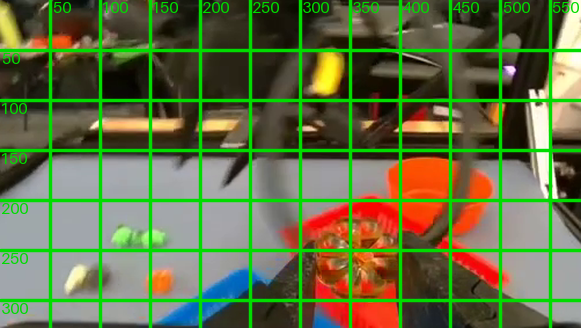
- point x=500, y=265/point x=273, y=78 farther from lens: Point x=500, y=265
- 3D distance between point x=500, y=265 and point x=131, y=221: 0.41 m
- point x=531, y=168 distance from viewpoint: 0.53 m
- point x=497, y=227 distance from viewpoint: 0.41 m
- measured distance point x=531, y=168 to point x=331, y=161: 0.29 m
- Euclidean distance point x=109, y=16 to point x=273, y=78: 0.11 m
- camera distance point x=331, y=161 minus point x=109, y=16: 0.33 m
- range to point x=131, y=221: 0.45 m
